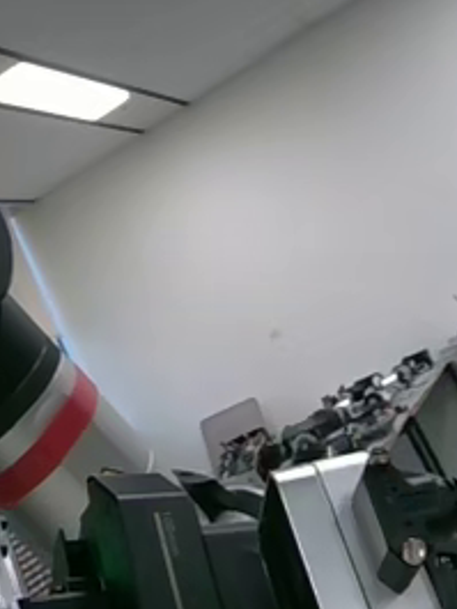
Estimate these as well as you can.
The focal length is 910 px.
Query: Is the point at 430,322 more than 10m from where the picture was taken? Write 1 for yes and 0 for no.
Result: 0
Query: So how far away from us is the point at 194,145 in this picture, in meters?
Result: ~5.50m.
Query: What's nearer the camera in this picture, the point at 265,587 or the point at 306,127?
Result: The point at 265,587.
